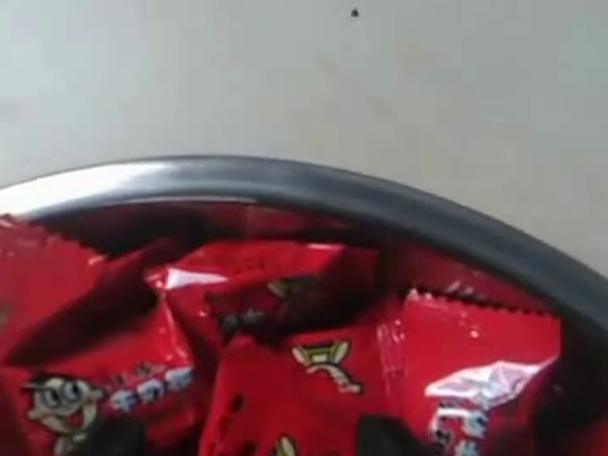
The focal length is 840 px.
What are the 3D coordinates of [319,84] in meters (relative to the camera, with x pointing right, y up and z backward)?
(0.003, 0.031, -0.185)

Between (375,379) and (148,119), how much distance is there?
79 millimetres

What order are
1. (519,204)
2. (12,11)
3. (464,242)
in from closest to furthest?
(464,242), (519,204), (12,11)

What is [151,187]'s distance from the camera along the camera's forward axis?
146 mm

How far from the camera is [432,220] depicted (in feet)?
0.452

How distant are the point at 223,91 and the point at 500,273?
0.081 m

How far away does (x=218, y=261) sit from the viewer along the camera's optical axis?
0.488 feet

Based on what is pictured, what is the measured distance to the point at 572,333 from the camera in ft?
0.440

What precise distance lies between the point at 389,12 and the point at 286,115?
0.102ft

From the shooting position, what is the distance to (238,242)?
15.2 centimetres

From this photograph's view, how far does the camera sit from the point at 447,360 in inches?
5.50

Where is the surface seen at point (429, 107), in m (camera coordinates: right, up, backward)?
(0.026, 0.025, -0.180)

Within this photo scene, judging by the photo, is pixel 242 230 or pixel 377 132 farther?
pixel 377 132

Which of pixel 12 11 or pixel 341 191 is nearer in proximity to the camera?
pixel 341 191

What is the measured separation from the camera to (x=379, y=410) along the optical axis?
0.477ft

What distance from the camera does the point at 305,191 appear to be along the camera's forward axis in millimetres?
142

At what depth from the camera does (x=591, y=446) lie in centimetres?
14.6

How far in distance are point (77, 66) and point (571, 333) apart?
123mm

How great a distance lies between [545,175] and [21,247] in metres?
0.103

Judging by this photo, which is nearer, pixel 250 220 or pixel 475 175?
pixel 250 220

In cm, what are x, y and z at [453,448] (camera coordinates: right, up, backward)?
(2.4, -3.5, -13.5)

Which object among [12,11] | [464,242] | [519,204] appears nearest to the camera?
[464,242]

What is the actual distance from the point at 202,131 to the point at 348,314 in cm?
5.7
